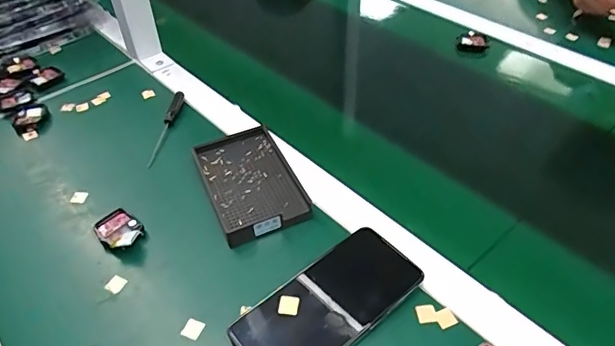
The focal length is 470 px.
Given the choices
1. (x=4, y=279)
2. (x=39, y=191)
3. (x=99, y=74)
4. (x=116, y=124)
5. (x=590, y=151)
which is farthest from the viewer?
(x=590, y=151)

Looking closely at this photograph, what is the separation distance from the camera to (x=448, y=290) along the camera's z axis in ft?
1.384

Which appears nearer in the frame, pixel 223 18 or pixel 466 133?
pixel 466 133

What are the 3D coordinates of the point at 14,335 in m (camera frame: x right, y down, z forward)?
(-0.256, 0.141, 0.411)

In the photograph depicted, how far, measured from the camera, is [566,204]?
0.816m

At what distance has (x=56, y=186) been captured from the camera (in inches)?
20.82

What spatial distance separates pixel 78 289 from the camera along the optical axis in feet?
1.422

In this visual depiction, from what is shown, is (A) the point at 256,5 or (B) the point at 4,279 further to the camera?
(A) the point at 256,5

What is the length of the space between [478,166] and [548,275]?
38.6cm

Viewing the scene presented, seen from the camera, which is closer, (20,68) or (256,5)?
(20,68)

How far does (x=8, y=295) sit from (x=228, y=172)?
0.237 meters

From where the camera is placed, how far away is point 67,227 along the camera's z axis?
48.9cm

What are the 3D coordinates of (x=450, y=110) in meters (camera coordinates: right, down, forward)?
(0.240, -0.106, 0.790)

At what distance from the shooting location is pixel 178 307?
1.366 feet

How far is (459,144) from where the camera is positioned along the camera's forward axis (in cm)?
81.6

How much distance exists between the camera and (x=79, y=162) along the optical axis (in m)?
0.551

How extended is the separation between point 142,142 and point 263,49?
4.115 feet

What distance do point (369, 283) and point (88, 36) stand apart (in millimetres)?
625

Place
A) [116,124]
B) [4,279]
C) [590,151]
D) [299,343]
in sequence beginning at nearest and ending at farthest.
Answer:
1. [299,343]
2. [4,279]
3. [116,124]
4. [590,151]

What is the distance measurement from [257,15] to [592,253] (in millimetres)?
1284

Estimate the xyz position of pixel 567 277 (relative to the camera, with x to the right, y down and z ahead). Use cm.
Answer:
(24.6, 9.9, 44.6)

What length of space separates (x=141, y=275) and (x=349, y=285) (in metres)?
0.197

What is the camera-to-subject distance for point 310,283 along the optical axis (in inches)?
16.25
